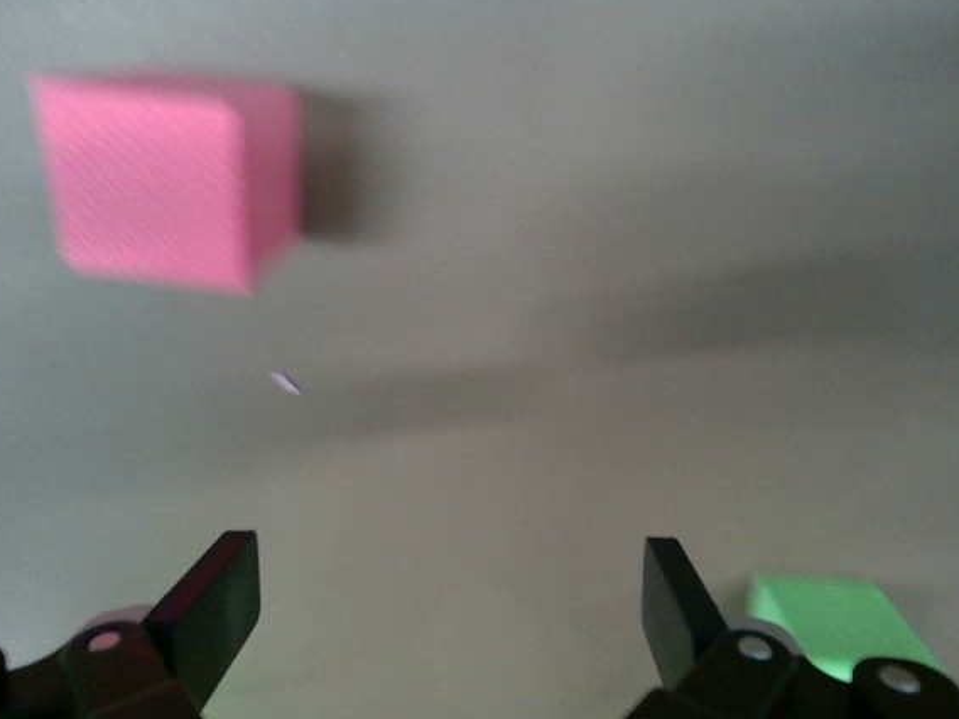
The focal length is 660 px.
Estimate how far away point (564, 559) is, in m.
0.331
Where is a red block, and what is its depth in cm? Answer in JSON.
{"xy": [167, 178], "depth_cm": 19.8}
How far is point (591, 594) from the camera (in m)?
0.341
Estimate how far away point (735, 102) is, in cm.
23.6
